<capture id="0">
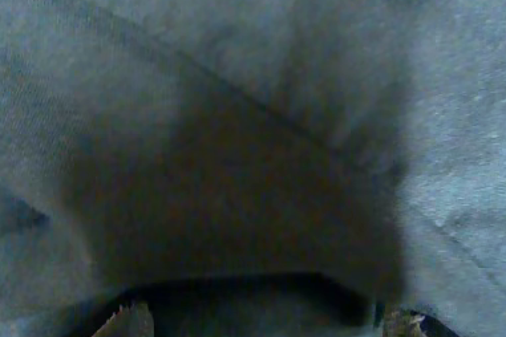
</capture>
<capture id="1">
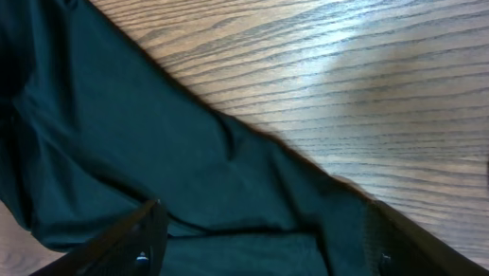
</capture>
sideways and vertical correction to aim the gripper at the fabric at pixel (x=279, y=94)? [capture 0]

right: 4 mm, up: 42 mm

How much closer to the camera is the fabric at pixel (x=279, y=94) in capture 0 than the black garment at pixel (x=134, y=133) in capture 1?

215 mm

